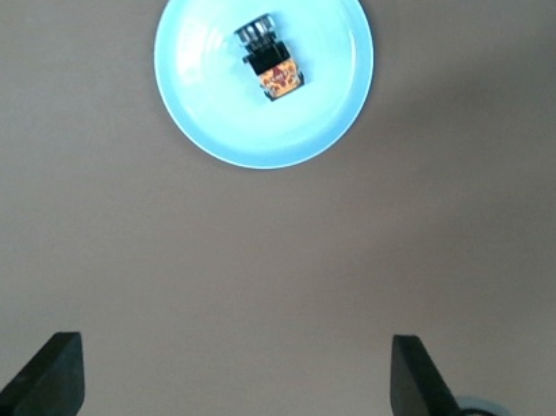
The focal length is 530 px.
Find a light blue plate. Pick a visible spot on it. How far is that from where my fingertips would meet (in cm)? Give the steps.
Where the fingertips would meet: at (236, 364), depth ≈ 16.4 cm
Light blue plate: at (215, 100), depth ≈ 46.3 cm
Forward = object depth - fingertip depth = 46.3 - 16.4 = 29.9 cm
Right of the fingertips ≈ -3.7 cm
Down from the fingertips ≈ -12.0 cm
Straight-line distance = √(forward² + right² + down²) = √(29.9² + (-3.7)² + (-12.0)²) = 32.4 cm
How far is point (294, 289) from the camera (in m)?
0.509
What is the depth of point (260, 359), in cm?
52.7
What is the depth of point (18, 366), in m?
0.535
